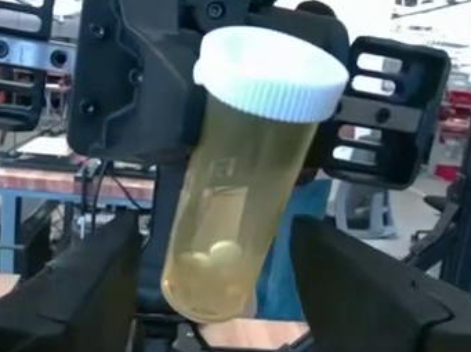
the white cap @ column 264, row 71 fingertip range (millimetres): 43
